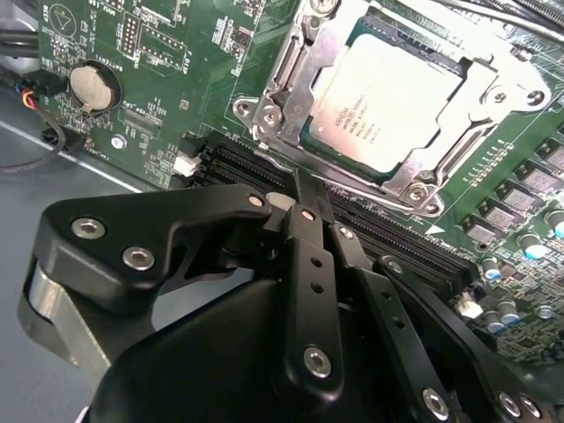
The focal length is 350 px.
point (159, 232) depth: 8 centimeters
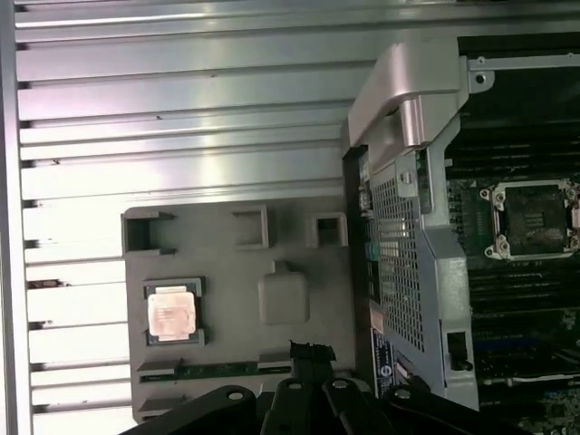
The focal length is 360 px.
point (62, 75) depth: 36 centimeters
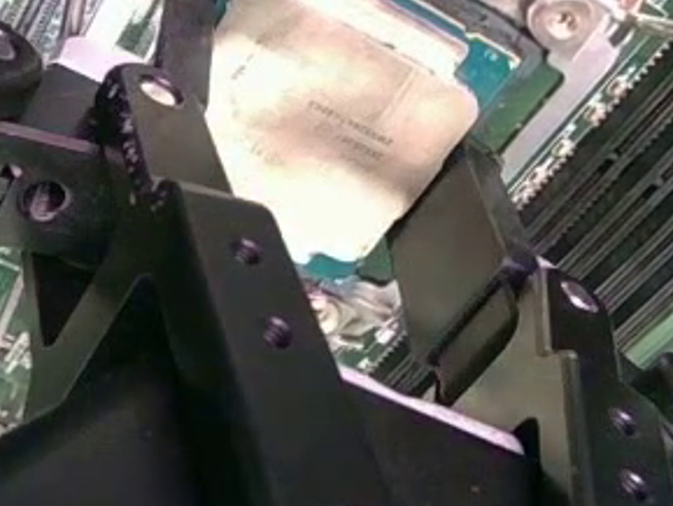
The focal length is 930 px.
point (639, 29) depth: 15 centimeters
